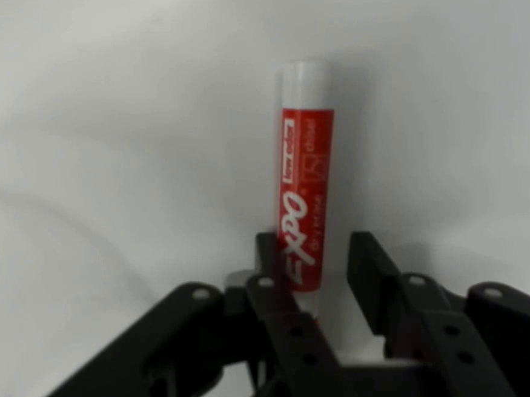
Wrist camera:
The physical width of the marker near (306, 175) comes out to 1.6 centimetres.
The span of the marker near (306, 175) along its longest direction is 7.7 centimetres.
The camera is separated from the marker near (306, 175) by 14.5 centimetres.
